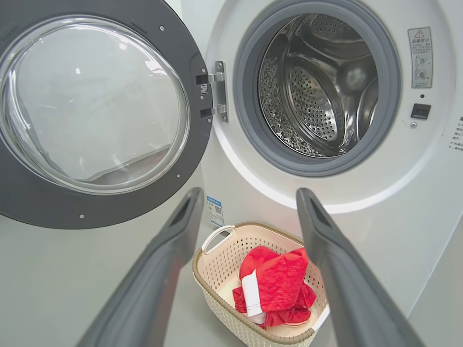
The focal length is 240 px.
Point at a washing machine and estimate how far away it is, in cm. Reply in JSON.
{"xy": [333, 97], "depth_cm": 76.4}
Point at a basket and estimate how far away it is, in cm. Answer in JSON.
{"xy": [218, 261], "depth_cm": 57.8}
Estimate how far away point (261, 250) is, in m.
0.578
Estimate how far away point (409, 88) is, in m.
0.327
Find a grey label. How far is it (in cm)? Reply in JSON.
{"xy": [419, 35], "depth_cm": 29.6}
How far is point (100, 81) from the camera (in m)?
0.374
